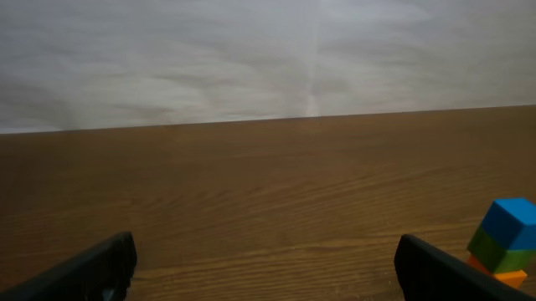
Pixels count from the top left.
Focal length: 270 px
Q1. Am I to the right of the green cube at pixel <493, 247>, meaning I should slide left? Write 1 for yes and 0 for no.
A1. 0

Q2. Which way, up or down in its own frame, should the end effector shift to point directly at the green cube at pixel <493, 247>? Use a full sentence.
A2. In the gripper frame, the vertical direction toward the green cube at pixel <493, 247> is down.

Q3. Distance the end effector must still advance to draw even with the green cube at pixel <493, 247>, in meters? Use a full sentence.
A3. The axial distance from the jaws to the green cube at pixel <493, 247> is 0.101 m.

